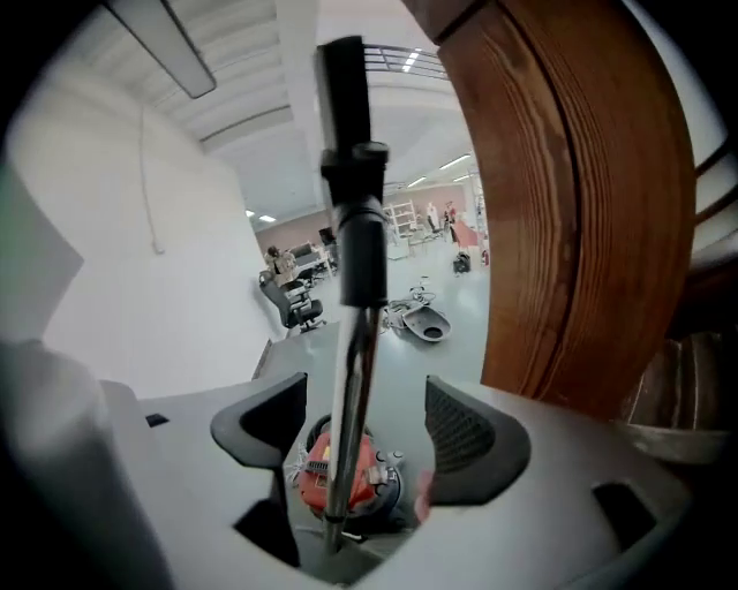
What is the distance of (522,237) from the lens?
104 mm

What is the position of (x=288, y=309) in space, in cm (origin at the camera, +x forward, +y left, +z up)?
(227.7, 109.7, -23.8)

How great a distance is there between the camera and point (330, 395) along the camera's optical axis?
3.595ft

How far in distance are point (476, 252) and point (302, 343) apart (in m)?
3.684

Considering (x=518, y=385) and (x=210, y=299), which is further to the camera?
(x=210, y=299)

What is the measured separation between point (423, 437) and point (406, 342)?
0.799 metres

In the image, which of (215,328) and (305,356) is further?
(305,356)

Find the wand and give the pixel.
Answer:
(351,392)

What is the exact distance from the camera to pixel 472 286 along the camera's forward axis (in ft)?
6.818

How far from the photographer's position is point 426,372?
1.093 metres

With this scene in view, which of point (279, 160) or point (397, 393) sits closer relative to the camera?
point (397, 393)

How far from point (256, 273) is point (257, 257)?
0.386m

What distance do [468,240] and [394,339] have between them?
3.343 metres

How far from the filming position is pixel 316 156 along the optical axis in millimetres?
2464

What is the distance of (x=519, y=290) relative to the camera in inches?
4.77

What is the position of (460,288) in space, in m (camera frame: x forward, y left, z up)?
(2.128, -1.210, 0.046)

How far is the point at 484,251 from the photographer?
292.5cm

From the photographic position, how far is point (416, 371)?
3.695ft
